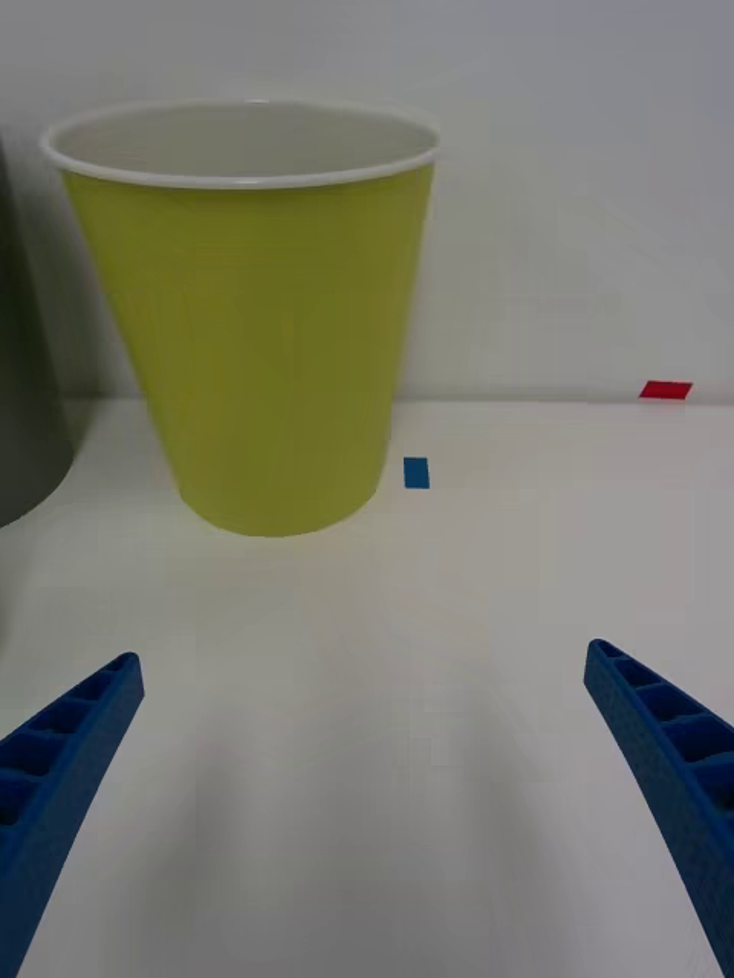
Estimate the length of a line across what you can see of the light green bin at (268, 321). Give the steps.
True size ≈ 27.5 cm
Edge pixels: (205, 519), (243, 100)
Size in pixels = √((243 − 205)² + (519 − 100)²) = 421 px
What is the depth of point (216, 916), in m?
0.24
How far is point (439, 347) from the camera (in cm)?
51.7
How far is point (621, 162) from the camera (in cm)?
42.6
